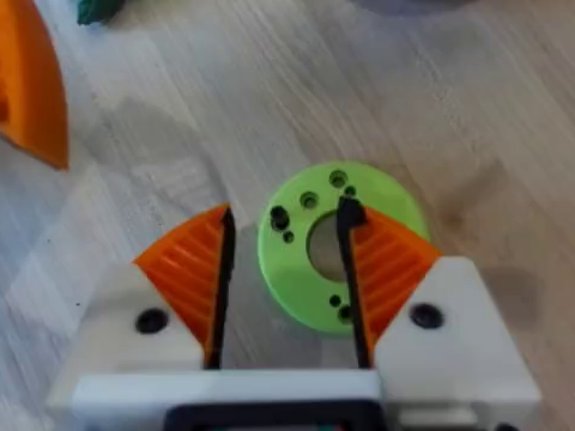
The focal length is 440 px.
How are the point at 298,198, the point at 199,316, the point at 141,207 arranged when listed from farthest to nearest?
1. the point at 141,207
2. the point at 298,198
3. the point at 199,316

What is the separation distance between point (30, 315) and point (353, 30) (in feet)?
0.862

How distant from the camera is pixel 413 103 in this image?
268 millimetres

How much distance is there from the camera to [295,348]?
0.812 ft

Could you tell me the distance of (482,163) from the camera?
261 millimetres

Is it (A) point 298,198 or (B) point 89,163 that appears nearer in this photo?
(A) point 298,198

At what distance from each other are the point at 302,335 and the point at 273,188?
0.087m

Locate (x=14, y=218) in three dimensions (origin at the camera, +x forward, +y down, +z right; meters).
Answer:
(0.266, 0.002, -0.168)

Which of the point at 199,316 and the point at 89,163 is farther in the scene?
the point at 89,163

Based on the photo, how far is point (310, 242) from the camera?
0.798 feet

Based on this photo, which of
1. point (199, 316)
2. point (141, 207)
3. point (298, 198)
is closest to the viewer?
point (199, 316)

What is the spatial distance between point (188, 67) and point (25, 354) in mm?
199

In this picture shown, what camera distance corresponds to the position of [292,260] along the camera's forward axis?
23.5cm

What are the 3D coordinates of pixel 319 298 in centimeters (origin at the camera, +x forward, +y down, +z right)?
(23.3, 4.4, 1.7)

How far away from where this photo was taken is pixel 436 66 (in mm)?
272

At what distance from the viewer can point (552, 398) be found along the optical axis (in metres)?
0.239

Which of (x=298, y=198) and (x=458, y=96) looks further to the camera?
(x=458, y=96)

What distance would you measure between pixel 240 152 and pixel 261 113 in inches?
1.12

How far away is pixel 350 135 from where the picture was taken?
0.874 feet

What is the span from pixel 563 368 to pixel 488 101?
0.157 m

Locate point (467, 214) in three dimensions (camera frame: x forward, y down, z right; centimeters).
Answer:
(25.6, 0.0, 10.4)

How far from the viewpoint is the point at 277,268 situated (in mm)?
235

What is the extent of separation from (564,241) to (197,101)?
0.760 feet
